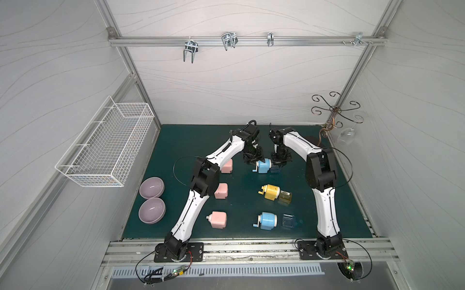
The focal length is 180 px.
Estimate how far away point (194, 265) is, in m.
0.722
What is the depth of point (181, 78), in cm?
100.0
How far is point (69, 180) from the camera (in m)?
0.567
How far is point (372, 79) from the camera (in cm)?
87.8
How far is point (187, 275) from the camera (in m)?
0.702
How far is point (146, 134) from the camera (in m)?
0.757
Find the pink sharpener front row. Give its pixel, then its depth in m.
(218, 219), 0.772 m
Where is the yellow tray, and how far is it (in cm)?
(285, 197), 90.7 cm
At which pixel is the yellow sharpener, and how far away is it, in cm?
(271, 192), 85.1 cm
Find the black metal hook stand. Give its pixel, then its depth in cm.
(336, 111), 86.4 cm
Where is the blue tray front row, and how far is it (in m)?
(289, 221), 0.837 m
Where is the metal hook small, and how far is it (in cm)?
(270, 40), 80.1 cm
